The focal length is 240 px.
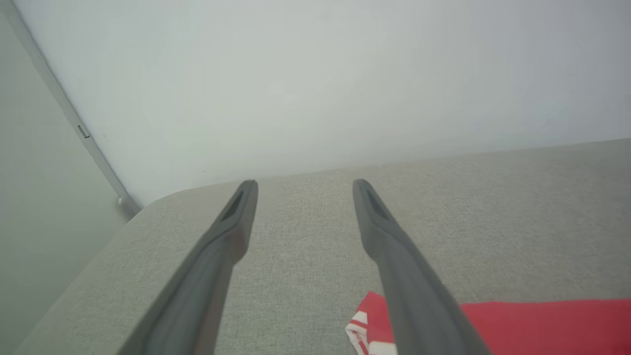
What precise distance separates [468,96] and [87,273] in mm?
773

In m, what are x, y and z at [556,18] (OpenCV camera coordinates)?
(0.491, -0.308, 0.461)

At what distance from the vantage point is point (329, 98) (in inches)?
22.19

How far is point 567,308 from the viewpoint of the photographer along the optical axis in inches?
7.10

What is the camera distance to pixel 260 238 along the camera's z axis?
0.311 metres

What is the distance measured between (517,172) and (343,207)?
0.265m

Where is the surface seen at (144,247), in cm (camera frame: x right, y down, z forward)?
(-24.7, 11.3, 34.1)

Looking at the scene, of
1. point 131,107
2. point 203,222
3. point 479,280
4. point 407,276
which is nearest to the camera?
point 407,276

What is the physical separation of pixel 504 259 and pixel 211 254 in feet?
0.908

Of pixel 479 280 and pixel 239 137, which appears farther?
pixel 239 137

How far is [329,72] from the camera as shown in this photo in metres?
0.532

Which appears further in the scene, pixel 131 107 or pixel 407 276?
pixel 131 107

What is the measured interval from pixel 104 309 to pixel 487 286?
40.0cm

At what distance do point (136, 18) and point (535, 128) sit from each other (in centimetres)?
95.7

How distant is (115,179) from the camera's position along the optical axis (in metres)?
0.709

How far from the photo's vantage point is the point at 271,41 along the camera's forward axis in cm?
50.7

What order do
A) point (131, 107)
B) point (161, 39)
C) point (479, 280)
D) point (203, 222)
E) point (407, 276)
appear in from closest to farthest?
point (407, 276), point (479, 280), point (203, 222), point (161, 39), point (131, 107)

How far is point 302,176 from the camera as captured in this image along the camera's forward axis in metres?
0.450

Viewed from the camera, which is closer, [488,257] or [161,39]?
[488,257]

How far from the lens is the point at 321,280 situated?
247mm

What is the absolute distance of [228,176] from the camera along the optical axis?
69.9cm

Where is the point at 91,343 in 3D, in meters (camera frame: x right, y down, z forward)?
(-0.226, 0.175, 0.226)

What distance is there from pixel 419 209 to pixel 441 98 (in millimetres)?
357
